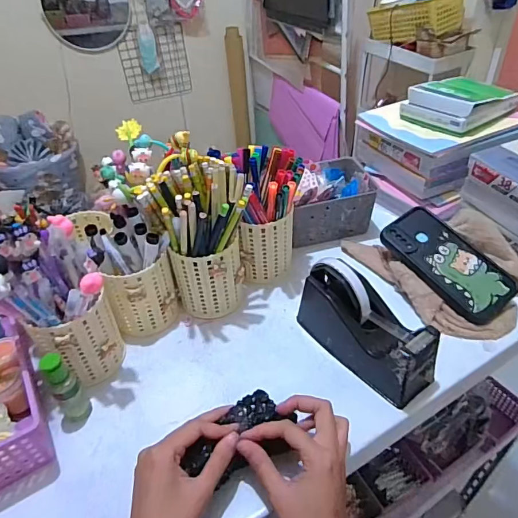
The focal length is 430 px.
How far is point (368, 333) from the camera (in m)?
0.428
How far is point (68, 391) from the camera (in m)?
0.413
